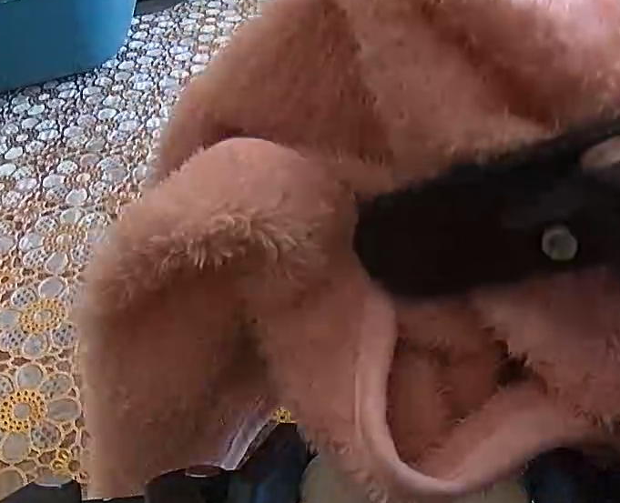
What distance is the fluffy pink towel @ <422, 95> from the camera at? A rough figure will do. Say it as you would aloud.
Nine centimetres.
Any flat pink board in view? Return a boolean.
False
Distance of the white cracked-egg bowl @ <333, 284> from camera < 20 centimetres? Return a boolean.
No white cracked-egg bowl in this image.
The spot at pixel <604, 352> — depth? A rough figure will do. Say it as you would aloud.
Eight centimetres.
